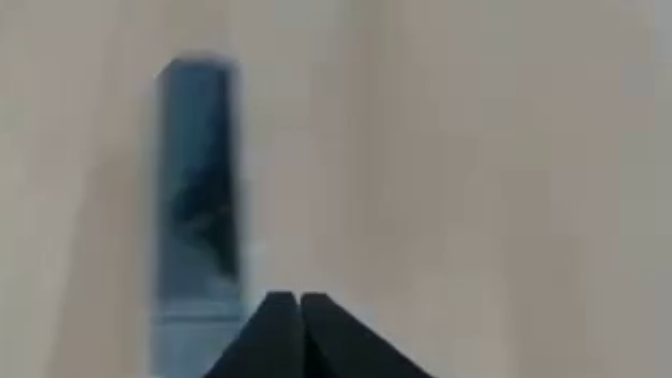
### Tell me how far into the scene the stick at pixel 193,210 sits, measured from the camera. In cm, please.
23.0 centimetres

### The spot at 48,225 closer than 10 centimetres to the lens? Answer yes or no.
no

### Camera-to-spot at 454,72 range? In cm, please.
27.0 centimetres

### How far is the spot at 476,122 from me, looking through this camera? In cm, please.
26.0 centimetres

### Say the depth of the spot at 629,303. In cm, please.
23.1 centimetres

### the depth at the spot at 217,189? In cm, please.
23.5 centimetres

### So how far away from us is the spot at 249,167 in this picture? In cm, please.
24.1 centimetres

